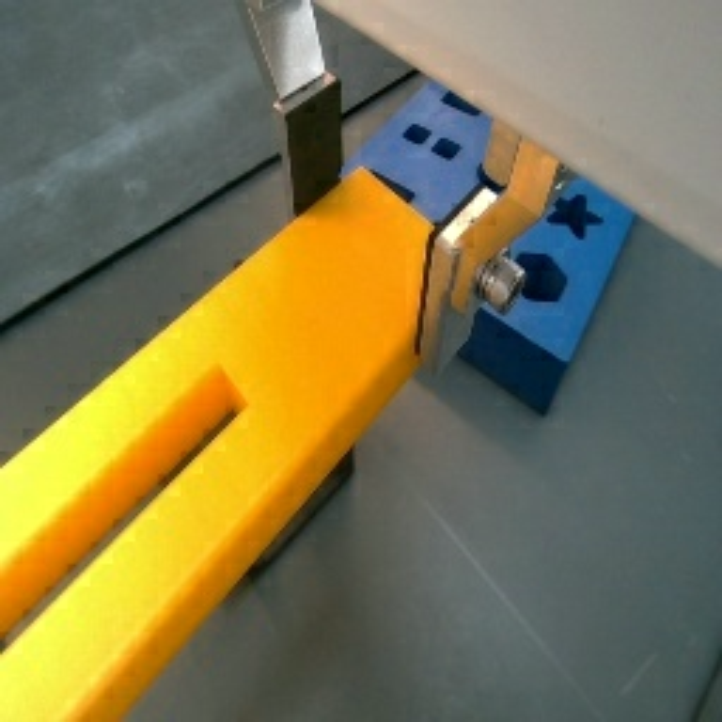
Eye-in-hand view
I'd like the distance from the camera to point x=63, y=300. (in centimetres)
approximately 40.6cm
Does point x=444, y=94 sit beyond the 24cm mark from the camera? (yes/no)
yes
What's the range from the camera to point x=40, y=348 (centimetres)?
approximately 38.0cm
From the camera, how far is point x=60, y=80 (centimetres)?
approximately 40.8cm
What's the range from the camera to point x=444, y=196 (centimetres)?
approximately 37.8cm
